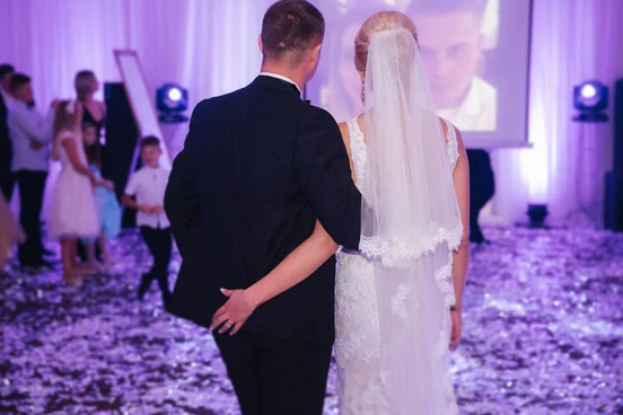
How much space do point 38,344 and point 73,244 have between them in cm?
170

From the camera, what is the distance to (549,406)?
3265mm

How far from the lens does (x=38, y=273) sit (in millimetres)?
5905

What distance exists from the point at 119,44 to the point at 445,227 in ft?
24.6

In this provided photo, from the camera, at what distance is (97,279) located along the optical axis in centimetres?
570

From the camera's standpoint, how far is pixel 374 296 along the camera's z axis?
2.04 m

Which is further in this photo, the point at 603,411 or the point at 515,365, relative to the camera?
the point at 515,365

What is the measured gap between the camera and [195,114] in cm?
186

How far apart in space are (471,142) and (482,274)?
1782 mm

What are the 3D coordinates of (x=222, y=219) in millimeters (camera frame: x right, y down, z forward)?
(-217, 29, 1811)

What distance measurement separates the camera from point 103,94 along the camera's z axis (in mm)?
8211

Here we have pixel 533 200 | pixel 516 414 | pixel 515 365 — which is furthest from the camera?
pixel 533 200

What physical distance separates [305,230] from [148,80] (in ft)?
24.4

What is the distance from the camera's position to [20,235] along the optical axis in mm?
5873

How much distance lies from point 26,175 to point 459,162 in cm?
495

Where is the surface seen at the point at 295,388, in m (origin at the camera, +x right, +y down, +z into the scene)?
(-0.04, 0.45, 1.83)

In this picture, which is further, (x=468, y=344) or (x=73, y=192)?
(x=73, y=192)

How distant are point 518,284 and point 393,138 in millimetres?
3989

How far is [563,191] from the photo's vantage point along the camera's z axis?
28.7 feet

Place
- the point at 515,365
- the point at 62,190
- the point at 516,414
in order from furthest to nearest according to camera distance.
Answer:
the point at 62,190 → the point at 515,365 → the point at 516,414

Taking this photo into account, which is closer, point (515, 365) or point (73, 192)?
point (515, 365)

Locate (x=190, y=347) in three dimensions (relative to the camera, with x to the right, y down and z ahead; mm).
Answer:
(-670, 776, 4089)

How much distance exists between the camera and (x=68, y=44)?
28.7ft
